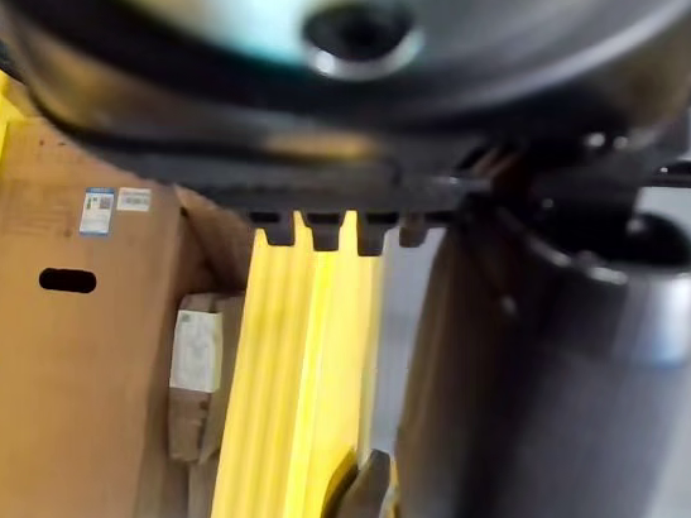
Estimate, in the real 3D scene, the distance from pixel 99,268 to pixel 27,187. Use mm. They're about 163mm apart.
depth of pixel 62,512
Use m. 0.457m or so.
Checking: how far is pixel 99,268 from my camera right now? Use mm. Approximately 471mm.
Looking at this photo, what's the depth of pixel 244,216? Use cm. That's 9.1cm.
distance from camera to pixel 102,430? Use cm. It's about 45.1cm away.
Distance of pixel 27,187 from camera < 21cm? nope
